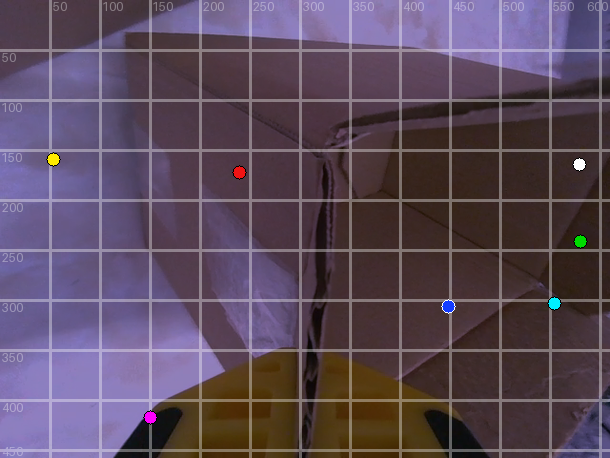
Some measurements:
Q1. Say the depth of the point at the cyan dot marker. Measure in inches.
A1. 9.7 inches

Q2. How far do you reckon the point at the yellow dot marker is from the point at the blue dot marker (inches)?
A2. 9.9 inches

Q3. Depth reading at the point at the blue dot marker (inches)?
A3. 9.2 inches

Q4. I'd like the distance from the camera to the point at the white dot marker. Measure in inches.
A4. 8.6 inches

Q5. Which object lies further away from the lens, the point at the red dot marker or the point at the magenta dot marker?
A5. the point at the red dot marker

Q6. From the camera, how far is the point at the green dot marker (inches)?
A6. 9.1 inches

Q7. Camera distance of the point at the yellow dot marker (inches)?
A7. 8.5 inches

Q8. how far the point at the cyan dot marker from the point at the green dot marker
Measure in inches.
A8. 1.7 inches

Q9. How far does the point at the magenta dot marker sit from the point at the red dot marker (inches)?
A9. 2.8 inches

